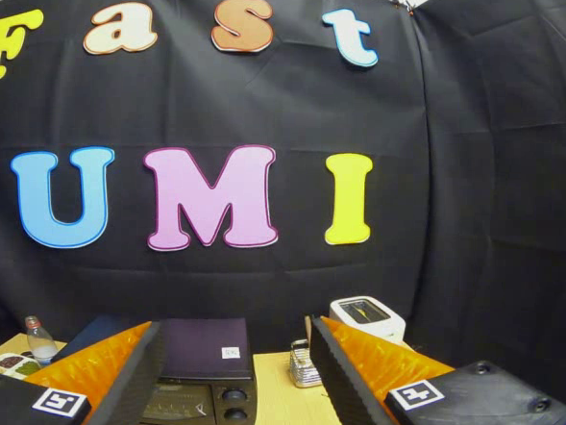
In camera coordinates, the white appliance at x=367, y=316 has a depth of 63.2 centimetres.
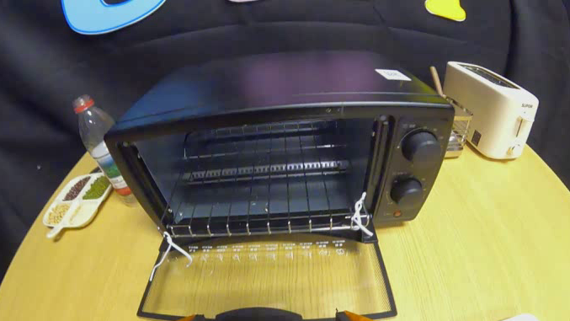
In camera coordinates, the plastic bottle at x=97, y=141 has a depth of 32.4 centimetres.
